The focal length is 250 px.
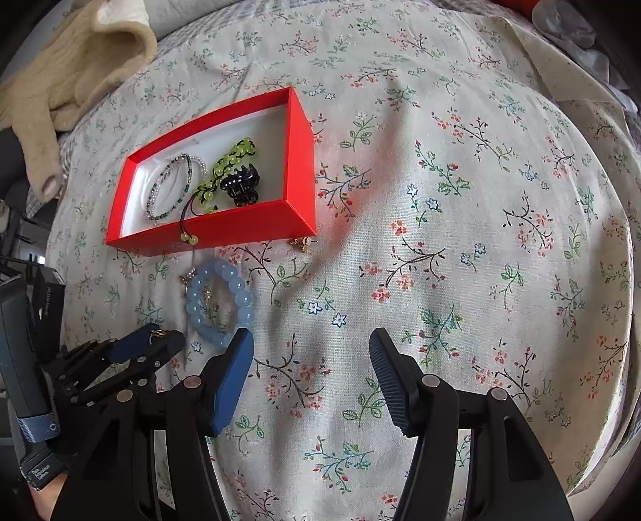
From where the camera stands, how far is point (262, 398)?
153 millimetres

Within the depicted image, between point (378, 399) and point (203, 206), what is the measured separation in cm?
16.8

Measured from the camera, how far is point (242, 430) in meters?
0.146

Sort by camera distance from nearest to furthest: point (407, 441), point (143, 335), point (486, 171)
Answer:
point (407, 441), point (486, 171), point (143, 335)

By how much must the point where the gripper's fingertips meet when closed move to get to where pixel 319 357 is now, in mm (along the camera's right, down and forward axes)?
(2, 19, 22)

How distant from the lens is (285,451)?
0.446ft

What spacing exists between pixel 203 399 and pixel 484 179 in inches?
8.67

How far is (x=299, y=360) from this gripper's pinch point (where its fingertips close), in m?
0.035

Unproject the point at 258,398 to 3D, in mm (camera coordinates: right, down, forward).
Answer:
(-38, 89, 153)

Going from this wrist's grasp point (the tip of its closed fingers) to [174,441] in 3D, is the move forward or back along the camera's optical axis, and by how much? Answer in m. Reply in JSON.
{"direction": "back", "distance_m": 0.082}

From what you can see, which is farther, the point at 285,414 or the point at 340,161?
the point at 340,161

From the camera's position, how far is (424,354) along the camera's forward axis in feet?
0.463

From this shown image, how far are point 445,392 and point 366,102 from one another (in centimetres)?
22.7

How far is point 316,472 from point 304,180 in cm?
19.9

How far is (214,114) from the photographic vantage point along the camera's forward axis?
5.92 inches

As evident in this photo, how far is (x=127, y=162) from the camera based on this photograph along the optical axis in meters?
0.176

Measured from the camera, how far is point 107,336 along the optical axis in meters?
0.207

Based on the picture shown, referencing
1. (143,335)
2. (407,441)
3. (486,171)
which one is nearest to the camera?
(407,441)

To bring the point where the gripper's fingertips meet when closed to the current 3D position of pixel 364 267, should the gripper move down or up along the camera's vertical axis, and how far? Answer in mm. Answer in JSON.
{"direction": "up", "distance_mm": 39}

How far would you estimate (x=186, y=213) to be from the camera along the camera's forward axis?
0.157 meters

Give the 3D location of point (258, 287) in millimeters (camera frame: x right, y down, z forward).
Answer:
(-39, 12, 171)

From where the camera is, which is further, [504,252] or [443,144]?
[443,144]

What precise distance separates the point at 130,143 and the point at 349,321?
1.357ft

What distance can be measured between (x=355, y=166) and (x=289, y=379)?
16.2 centimetres

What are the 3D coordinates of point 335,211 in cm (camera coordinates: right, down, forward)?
(1.5, -4.3, 17.2)

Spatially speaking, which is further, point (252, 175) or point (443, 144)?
point (443, 144)

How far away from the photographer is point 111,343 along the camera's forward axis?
0.145m
